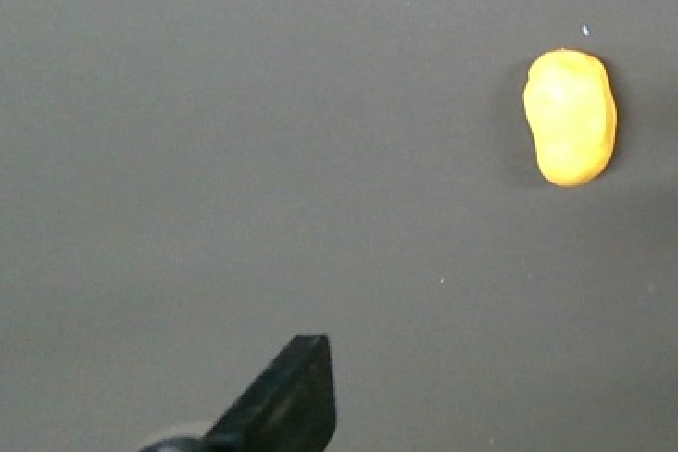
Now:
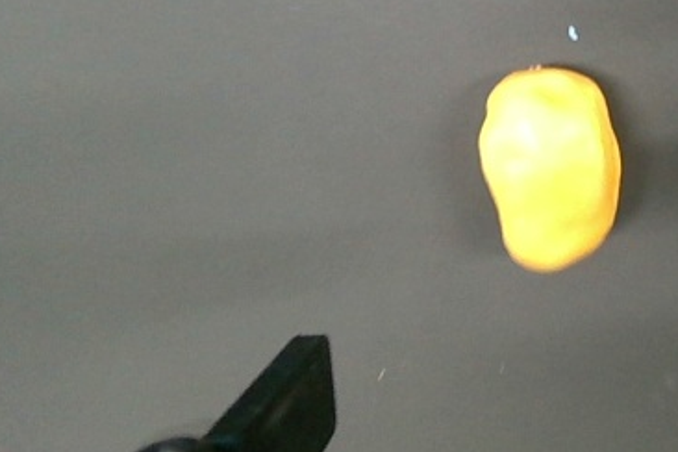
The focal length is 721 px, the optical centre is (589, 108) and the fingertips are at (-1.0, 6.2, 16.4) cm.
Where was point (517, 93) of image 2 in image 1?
[549, 63]
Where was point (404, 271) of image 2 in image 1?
[464, 194]
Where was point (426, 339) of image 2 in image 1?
[476, 248]
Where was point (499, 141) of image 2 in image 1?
[537, 94]
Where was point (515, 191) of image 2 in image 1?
[547, 126]
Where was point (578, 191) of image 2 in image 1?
[589, 126]
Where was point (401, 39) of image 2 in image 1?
[471, 32]
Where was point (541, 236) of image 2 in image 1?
[564, 158]
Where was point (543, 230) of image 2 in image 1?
[565, 154]
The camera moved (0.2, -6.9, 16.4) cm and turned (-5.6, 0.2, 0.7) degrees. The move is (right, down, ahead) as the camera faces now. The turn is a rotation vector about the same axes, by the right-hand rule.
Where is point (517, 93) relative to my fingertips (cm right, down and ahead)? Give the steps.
Match in image 1: (549, 63)
Lens distortion: small
Corrected for the turn = (549, 63) rotated by (5.6, -0.2, -0.7) degrees = (545, -8)
Shift in y = -8 - 93 = -101 px
Pixels from centre = -8 - 108 = -116 px
Depth = (focal length × move down - pixels from centre × move ahead) / shift = (721 × (-6.9) - (-116) × 16.4) / (-101) = (-4974.9 - (-1902.4)) / (-101) = -3072.5 / (-101) = 30.4 cm
Right of the camera = (x - centre x) × depth / focal length = (517 - 589) × 30.4 / 721 = -3.0 cm
Down from the camera = (y - centre y) × depth / focal length = (93 - 108) × 30.4 / 721 = -0.6 cm
From the fingertips = (right, down, depth) - fingertips = (-3.0, -0.6, 30.4) - (-1.0, 6.2, 16.4) = (-2.0, -6.8, 14.0) cm
Would the fingertips close on that exact spot? no
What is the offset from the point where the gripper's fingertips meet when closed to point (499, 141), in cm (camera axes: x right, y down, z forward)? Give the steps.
Match in image 1: (537, 94)
Lens distortion: small
Corrected for the turn = (537, 94) rotated by (5.6, -0.2, -0.7) degrees = (534, 24)
Shift in y = 24 - 141 = -117 px
Pixels from centre = 24 - 108 = -84 px
Depth = (focal length × move down - pixels from centre × move ahead) / shift = (721 × (-6.9) - (-84) × 16.4) / (-117) = (-4974.9 - (-1377.6)) / (-117) = -3597.3 / (-117) = 30.7 cm
Right of the camera = (x - centre x) × depth / focal length = (499 - 589) × 30.7 / 721 = -3.8 cm
Down from the camera = (y - centre y) × depth / focal length = (141 - 108) × 30.7 / 721 = 1.4 cm
From the fingertips = (right, down, depth) - fingertips = (-3.8, 1.4, 30.7) - (-1.0, 6.2, 16.4) = (-2.8, -4.8, 14.3) cm
Would the fingertips close on that exact spot? no
